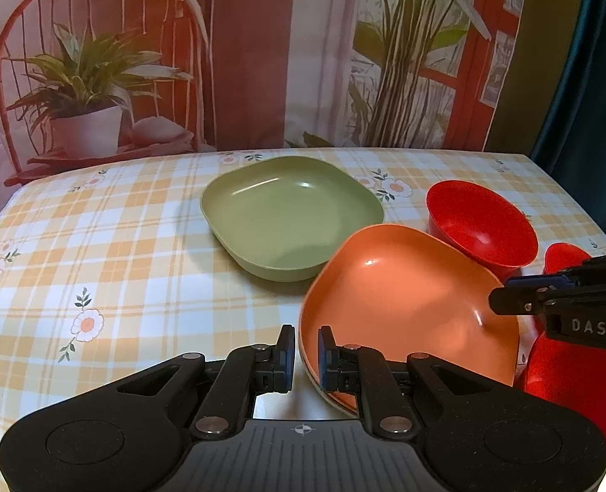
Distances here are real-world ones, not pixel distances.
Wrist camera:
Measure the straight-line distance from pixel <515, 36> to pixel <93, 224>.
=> Roughly 71.9 cm.
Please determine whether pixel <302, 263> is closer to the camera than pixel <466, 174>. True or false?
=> True.
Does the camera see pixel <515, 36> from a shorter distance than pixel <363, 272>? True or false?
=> False.
